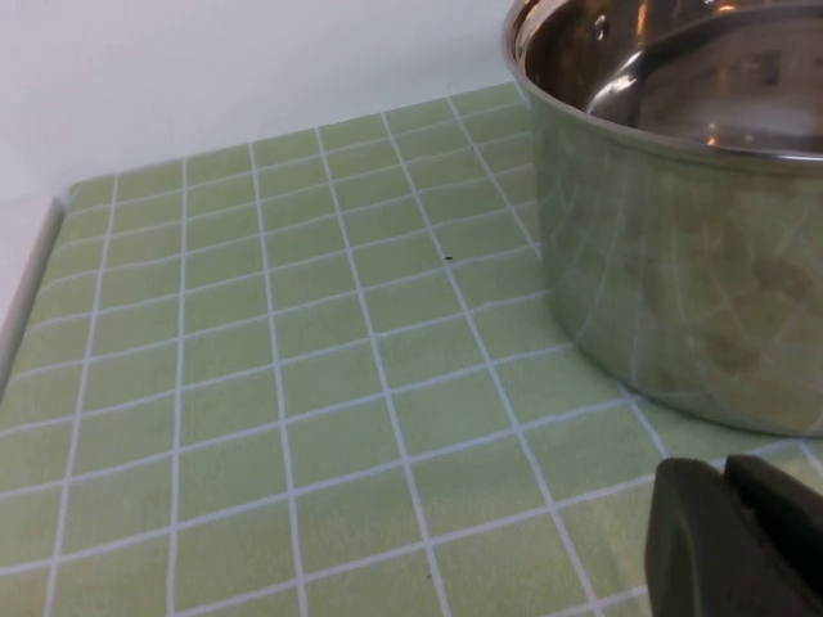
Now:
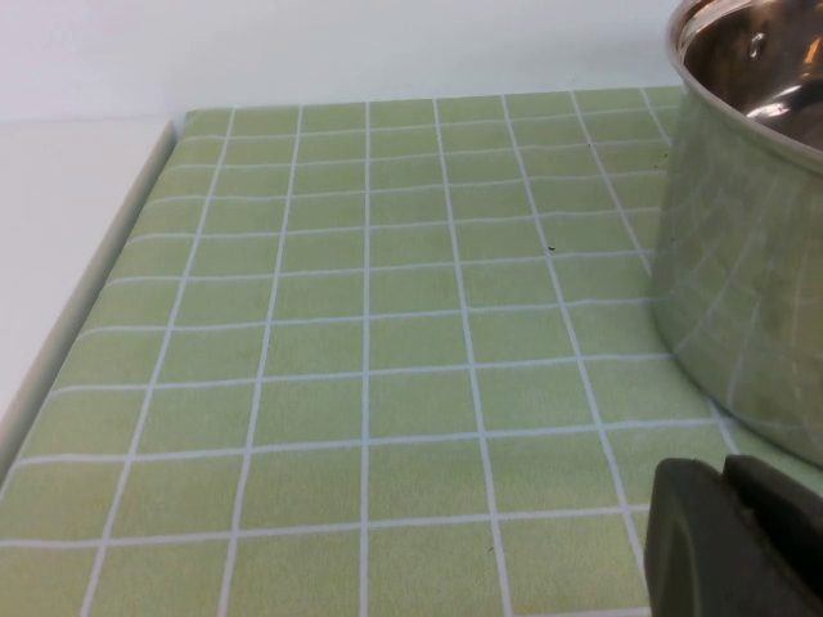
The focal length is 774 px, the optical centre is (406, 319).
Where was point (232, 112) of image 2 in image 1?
[115, 178]
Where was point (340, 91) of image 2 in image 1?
[219, 138]
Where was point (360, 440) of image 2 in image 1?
[286, 492]
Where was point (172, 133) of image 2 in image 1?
[58, 210]
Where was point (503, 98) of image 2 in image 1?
[383, 115]
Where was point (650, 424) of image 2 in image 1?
[565, 417]
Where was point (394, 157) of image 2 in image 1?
[283, 194]
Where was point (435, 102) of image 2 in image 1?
[317, 130]
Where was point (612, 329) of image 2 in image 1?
[517, 328]
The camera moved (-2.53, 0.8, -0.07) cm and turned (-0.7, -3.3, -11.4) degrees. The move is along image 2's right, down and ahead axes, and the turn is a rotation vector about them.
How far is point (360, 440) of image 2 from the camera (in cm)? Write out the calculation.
Match in image 1: (286, 492)
Lens distortion: small
Without the rotation = (286, 492) rotated by (0.7, 3.3, 11.4) degrees = (301, 458)
Disparity in x = 301 - 360 = -59 px
Pixels from centre = 301 - 406 = -105 px
Depth = (focal length * move right - pixels from centre * move ahead) / disparity = (774 * (-2.53) - (-105) * (-0.07)) / (-59) = (-1958.22 - 7.35) / (-59) = -1965.57 / (-59) = 33.3 cm
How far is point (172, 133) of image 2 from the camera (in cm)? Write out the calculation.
Match in image 1: (58, 210)
Lens distortion: small
Without the rotation = (58, 210) rotated by (0.7, 3.3, 11.4) degrees = (138, 142)
Disparity in x = 138 - 172 = -34 px
Pixels from centre = 138 - 406 = -268 px
Depth = (focal length * move right - pixels from centre * move ahead) / disparity = (774 * (-2.53) - (-268) * (-0.07)) / (-34) = (-1958.22 - 18.76) / (-34) = -1976.98 / (-34) = 58.1 cm
